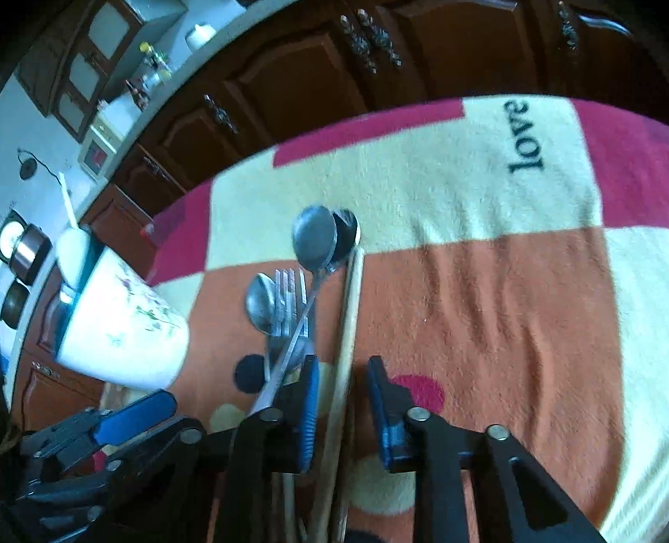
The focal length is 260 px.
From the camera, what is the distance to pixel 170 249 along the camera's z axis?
1.040 feet

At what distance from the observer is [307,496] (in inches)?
3.83

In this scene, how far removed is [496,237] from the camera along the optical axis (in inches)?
5.08

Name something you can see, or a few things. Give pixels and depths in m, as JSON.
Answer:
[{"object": "chopsticks", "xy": [349, 319], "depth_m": 0.145}]

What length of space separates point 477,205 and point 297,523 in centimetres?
20.5

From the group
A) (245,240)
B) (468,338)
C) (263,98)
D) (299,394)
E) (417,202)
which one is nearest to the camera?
(299,394)

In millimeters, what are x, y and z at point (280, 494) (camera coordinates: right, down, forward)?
(-29, 114, 98)

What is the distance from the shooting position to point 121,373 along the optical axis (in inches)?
6.10

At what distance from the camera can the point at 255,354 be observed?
0.552 ft

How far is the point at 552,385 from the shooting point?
79mm

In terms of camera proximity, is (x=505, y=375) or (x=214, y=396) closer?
(x=505, y=375)

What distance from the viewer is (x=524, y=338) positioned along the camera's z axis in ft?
0.32

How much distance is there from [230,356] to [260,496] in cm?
14.8

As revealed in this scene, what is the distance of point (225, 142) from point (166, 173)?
335 mm

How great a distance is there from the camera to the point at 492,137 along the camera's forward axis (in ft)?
0.42

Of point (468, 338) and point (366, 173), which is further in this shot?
point (366, 173)

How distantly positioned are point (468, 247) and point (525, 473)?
0.12m

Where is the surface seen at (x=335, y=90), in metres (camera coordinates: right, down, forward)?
(0.001, -0.404, 0.486)
